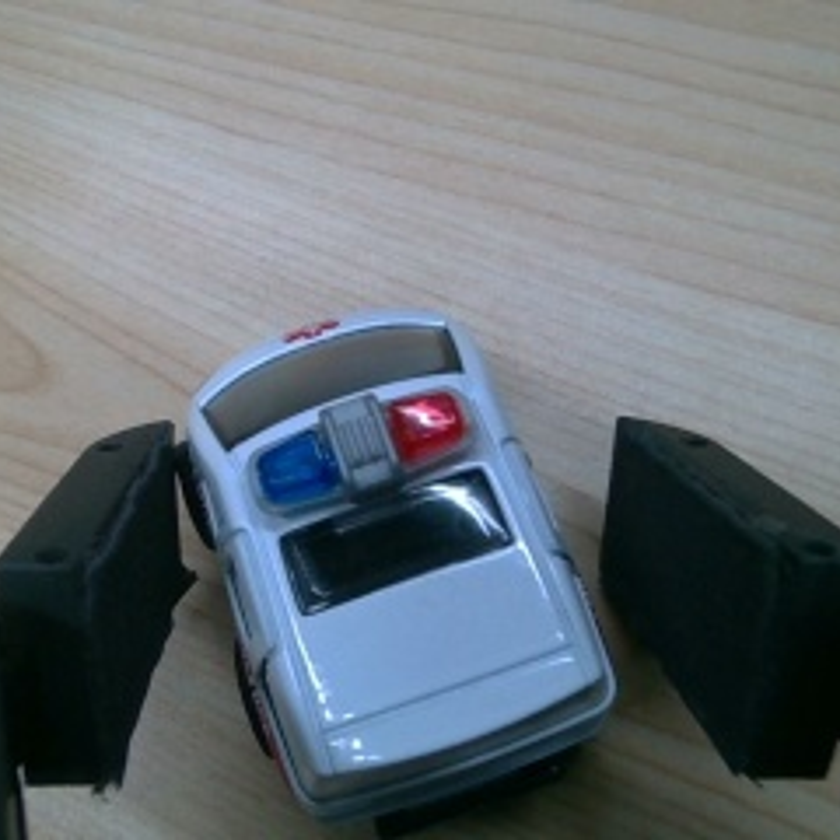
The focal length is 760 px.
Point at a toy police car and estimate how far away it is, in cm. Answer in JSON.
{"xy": [397, 568], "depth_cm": 7.5}
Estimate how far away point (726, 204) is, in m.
0.13
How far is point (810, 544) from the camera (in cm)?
6.2
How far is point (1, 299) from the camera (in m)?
0.13
